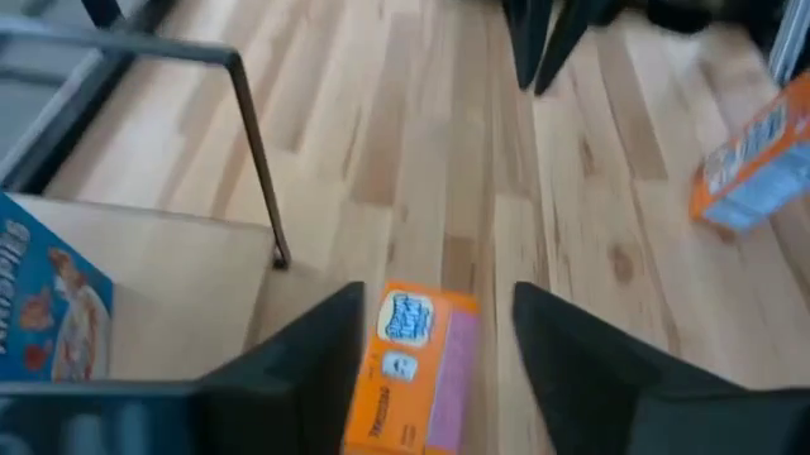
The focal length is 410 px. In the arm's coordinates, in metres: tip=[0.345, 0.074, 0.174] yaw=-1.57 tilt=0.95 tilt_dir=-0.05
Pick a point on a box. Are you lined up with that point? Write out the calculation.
Box: at (411, 367)
Spot straight below the gripper: (422, 369)
Error right in the picture: about -0.004 m
Error up in the picture: about 0.001 m
Picture right, in the arm's axes = (cos(yaw), sin(yaw)) = (cos(-1.57), sin(-1.57)) = (0.001, -1.000)
Picture up, in the arm's axes = (-sin(yaw), cos(yaw)) = (1.000, 0.001)
Move = error right * picture right + error up * picture up = -0.004 * (0.001, -1.000) + 0.001 * (1.000, 0.001) = (0.001, 0.004) m
Goal = tip + move = (0.345, 0.074) + (0.001, 0.004) = (0.346, 0.078) m
Length of the move = sqrt(0.001^2 + 0.004^2) = 0.004 m
Lined up (within 0.02 m)? 0.004 < 0.02, so yes
